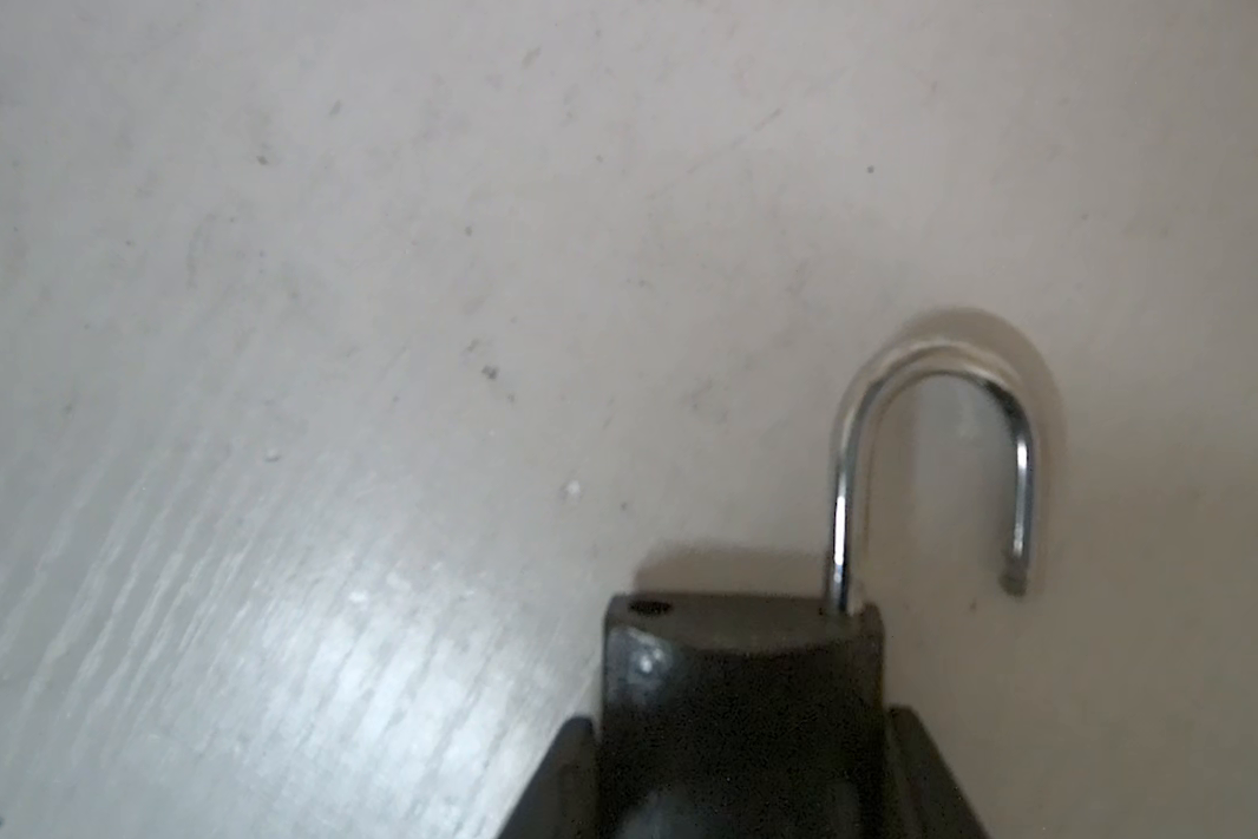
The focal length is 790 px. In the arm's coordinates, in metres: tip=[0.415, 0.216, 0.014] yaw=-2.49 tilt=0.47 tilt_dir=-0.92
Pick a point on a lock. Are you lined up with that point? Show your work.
Lock: at (740, 799)
Going straight down, the gripper lands at: (732, 758)
Gap right in the image ≈ 0.001 m
Gap up in the image ≈ 0.001 m
Image right, in the arm's axes = (cos(yaw), sin(yaw)) = (cos(-2.49), sin(-2.49)) = (-0.795, -0.606)
Image up, in the arm's axes = (-sin(yaw), cos(yaw)) = (0.606, -0.795)
Move = gap right * image right + gap up * image up = 0.001 * (-0.795, -0.606) + 0.001 * (0.606, -0.795) = (0.000, -0.001) m
Target = tip + move = (0.415, 0.216) + (0.000, -0.001) = (0.415, 0.215) m
Length of the move = sqrt(0.000^2 + (-0.001)^2) = 0.001 m
Lined up (within 0.02 m)? 0.001 < 0.02, so yes
